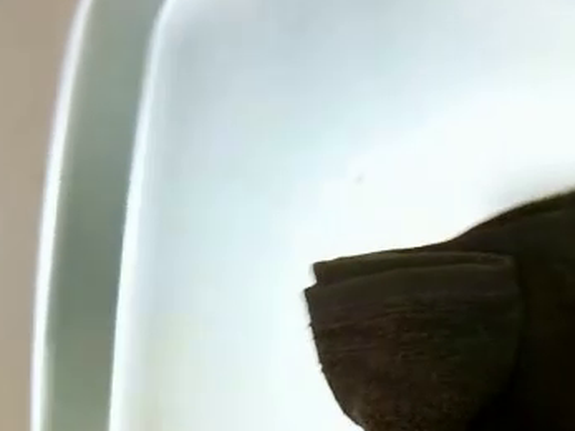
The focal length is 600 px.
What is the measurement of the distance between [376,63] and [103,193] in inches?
3.87

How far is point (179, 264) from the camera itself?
0.195 m

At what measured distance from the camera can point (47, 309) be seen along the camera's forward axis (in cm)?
18.8

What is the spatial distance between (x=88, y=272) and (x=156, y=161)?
44mm

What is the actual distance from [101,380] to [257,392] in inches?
2.36

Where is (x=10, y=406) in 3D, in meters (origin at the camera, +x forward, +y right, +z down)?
(0.223, -0.115, 0.076)

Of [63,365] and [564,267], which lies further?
[63,365]

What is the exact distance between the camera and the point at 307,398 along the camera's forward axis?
175 mm

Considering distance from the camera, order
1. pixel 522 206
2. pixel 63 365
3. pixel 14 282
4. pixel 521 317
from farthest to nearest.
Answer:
pixel 14 282
pixel 63 365
pixel 522 206
pixel 521 317

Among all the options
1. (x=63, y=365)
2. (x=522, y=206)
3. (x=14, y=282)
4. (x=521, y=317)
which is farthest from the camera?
(x=14, y=282)

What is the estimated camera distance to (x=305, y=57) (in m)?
0.182

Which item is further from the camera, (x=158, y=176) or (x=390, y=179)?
(x=158, y=176)

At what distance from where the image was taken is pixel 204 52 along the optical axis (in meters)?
0.196

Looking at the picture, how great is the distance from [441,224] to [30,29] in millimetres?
182

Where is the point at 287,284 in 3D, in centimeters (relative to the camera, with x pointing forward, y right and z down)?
(18.0, 0.0, 2.0)

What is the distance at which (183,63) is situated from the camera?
0.199 m

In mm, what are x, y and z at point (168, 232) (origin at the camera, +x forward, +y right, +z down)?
(197, -39, 5)

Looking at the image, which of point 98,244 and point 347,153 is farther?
point 98,244

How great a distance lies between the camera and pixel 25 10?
23.2 centimetres

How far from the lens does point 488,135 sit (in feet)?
0.526

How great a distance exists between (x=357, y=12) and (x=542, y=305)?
10.0 centimetres

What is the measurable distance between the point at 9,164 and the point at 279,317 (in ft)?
0.432

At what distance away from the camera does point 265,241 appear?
184 millimetres
